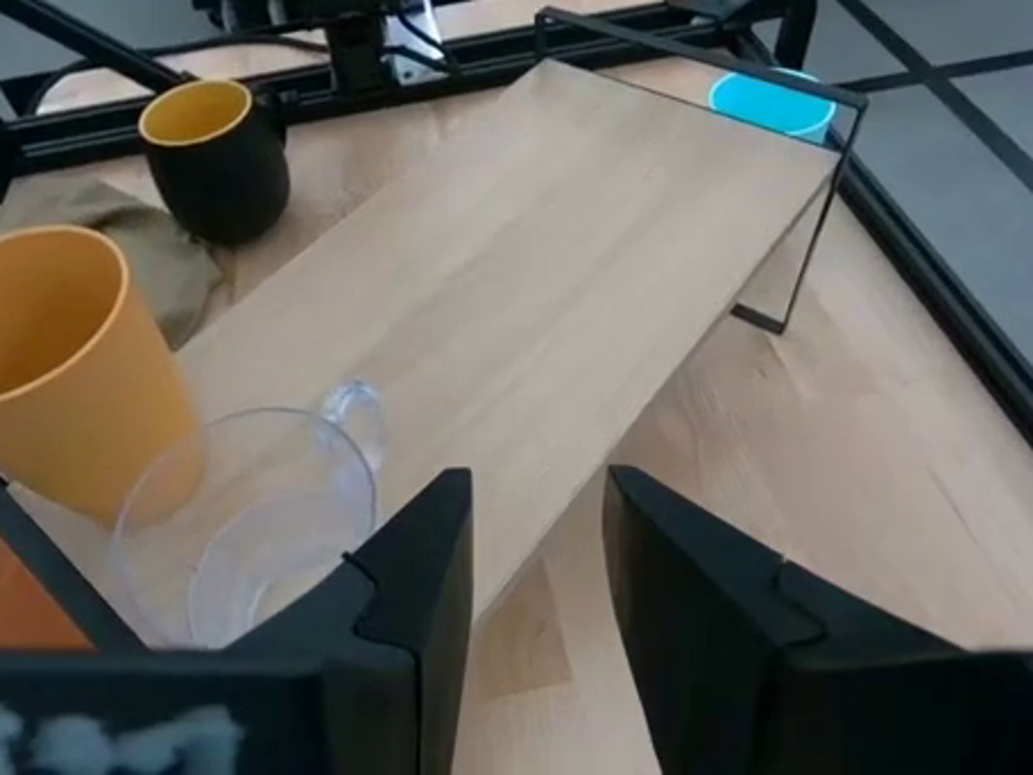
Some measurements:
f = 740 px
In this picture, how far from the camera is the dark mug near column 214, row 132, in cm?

53.6 cm

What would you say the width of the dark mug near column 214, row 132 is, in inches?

4.1 in

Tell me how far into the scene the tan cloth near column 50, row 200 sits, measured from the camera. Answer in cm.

64.3 cm

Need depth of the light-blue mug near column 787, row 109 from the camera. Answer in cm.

51.6 cm

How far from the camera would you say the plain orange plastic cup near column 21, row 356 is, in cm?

26.7 cm

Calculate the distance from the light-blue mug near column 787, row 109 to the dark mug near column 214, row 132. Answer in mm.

413 mm

